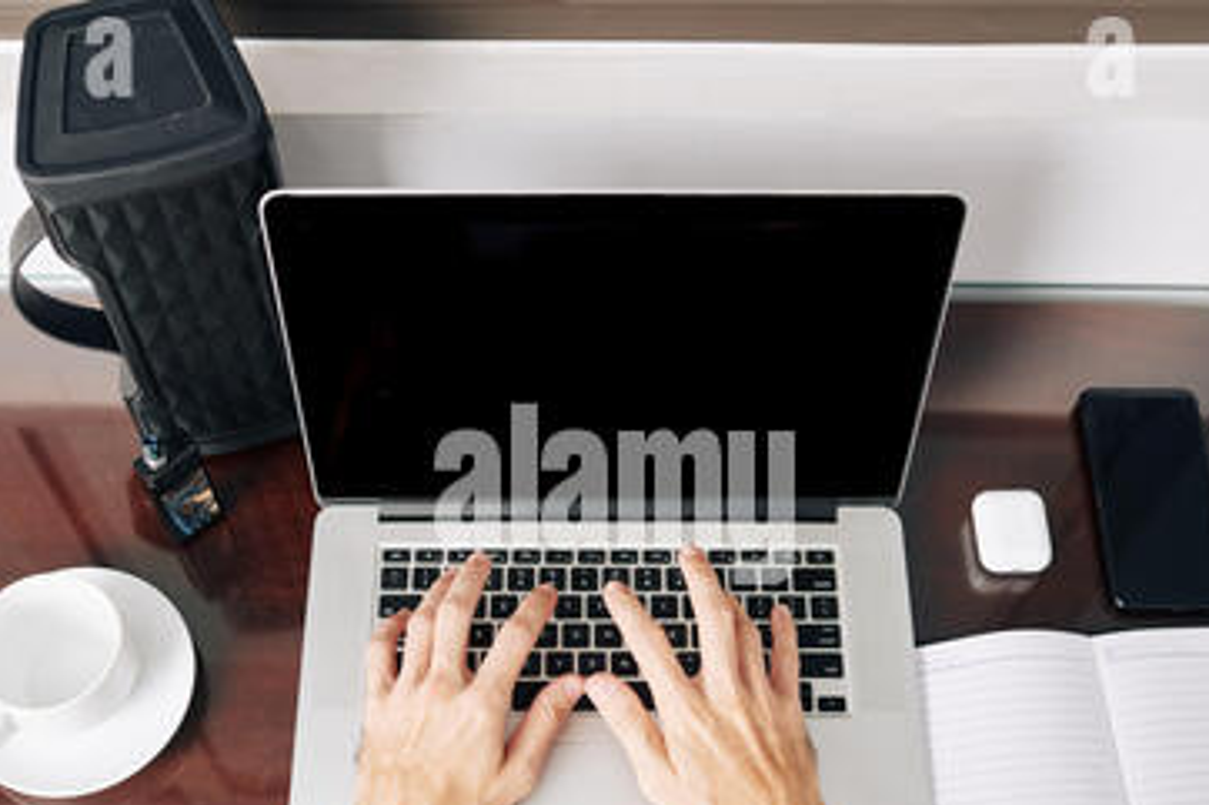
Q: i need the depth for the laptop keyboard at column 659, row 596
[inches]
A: approximately 39.4 in
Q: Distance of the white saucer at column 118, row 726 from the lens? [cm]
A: approximately 96.9 cm
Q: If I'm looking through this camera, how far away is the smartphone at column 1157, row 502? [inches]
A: approximately 41.2 in
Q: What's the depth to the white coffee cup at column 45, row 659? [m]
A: approximately 0.961 m
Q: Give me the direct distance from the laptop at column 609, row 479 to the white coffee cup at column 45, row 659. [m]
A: approximately 0.331 m
